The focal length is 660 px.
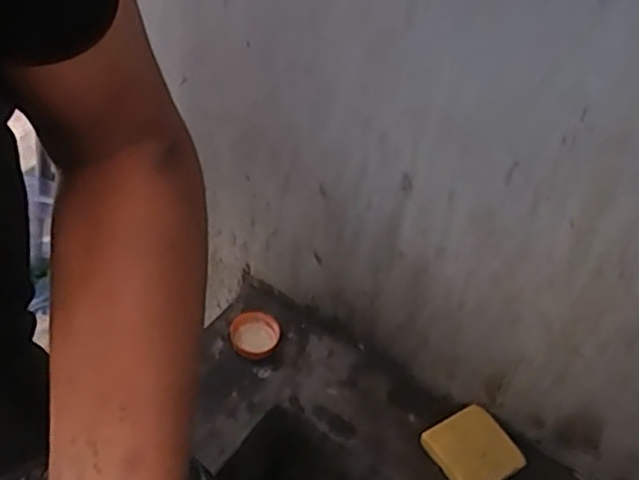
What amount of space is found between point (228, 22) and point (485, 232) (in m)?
0.292

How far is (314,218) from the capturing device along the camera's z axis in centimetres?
67.8

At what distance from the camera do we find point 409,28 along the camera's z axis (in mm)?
505

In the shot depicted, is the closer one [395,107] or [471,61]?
[471,61]

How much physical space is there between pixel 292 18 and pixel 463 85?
6.24 inches

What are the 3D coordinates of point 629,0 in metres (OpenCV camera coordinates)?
(0.187, -0.144, 0.410)

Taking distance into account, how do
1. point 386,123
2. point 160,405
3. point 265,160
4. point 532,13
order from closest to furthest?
point 160,405 < point 532,13 < point 386,123 < point 265,160

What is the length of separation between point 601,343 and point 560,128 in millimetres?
191

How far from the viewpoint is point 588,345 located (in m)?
0.558

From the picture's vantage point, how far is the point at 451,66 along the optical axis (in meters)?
0.500

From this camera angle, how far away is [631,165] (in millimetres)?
453

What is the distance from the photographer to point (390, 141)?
571 millimetres

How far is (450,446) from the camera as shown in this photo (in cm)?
64.7

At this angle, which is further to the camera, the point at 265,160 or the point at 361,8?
the point at 265,160

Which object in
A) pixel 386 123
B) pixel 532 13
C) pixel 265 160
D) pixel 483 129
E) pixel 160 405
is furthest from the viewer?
pixel 265 160

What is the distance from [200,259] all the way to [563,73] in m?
0.275

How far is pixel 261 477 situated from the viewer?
2.435ft

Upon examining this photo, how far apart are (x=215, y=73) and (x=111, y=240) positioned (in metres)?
0.355

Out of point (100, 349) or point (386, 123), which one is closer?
point (100, 349)

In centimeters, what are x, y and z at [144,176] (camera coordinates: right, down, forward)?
(-8.5, -3.1, 32.2)

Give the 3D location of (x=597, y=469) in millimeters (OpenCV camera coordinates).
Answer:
(265, 219, 639)

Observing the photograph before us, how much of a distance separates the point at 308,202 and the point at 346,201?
5.0cm

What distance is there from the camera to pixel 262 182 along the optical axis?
0.693 meters
